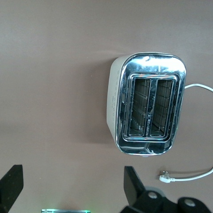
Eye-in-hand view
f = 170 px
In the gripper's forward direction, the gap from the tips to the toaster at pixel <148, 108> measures 23.9 cm.
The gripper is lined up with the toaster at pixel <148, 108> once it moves 15.8 cm right and 2.8 cm up.
